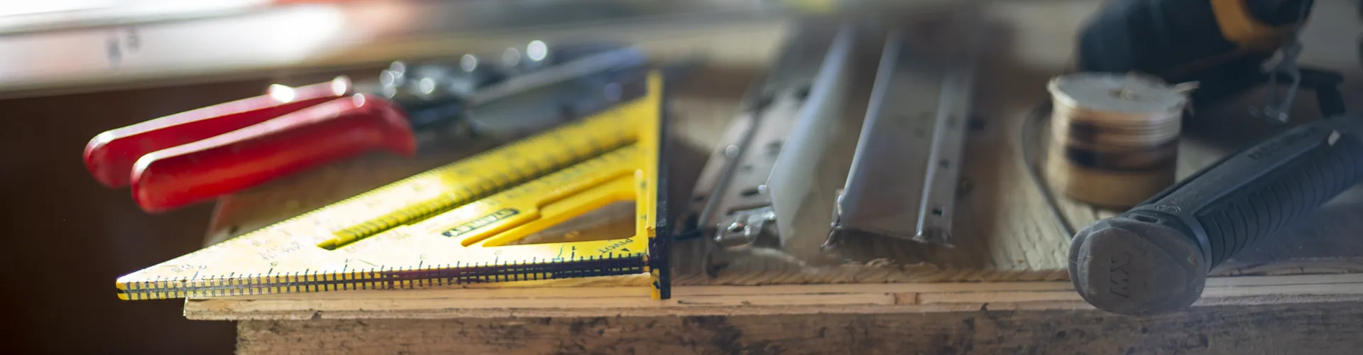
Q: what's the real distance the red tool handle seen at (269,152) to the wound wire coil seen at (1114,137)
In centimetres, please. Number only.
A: 32.4
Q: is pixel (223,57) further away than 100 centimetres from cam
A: no
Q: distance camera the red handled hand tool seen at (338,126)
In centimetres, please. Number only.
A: 47.4
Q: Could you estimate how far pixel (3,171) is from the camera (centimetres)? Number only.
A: 50.0
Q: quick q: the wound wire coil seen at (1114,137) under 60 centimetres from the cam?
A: yes
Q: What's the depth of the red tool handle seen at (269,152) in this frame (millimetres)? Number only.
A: 452
